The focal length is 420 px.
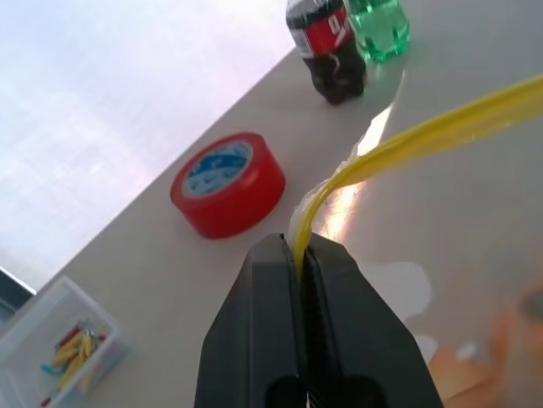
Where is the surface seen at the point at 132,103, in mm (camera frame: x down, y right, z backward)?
(-181, -250, -745)

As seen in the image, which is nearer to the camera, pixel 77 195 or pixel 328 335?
pixel 328 335

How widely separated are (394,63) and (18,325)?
492 millimetres

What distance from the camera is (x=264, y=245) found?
85mm

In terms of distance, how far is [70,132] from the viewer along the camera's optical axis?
0.696m

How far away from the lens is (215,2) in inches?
31.13

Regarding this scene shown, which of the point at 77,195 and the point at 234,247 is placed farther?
the point at 77,195

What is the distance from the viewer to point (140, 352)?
0.342 m

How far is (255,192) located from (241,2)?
581mm

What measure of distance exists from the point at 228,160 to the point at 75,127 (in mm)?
404

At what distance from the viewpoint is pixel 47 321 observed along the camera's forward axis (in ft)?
1.298

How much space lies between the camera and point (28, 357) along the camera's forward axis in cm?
37.5

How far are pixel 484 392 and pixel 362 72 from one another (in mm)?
355

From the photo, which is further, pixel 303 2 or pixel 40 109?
pixel 40 109

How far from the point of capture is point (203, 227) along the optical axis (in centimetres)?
40.5

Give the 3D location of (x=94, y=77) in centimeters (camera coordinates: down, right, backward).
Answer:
(-21.3, -29.9, -69.4)

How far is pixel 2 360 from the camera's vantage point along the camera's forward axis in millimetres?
364

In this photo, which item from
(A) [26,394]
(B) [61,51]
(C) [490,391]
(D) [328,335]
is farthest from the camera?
(B) [61,51]

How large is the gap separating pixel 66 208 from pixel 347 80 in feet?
1.770

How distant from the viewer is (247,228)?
1.316 ft

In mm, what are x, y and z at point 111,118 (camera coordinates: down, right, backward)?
(-152, -283, -729)

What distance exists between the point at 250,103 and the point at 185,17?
0.277 m

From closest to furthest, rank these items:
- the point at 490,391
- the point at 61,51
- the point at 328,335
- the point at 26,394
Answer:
the point at 328,335 < the point at 490,391 < the point at 26,394 < the point at 61,51
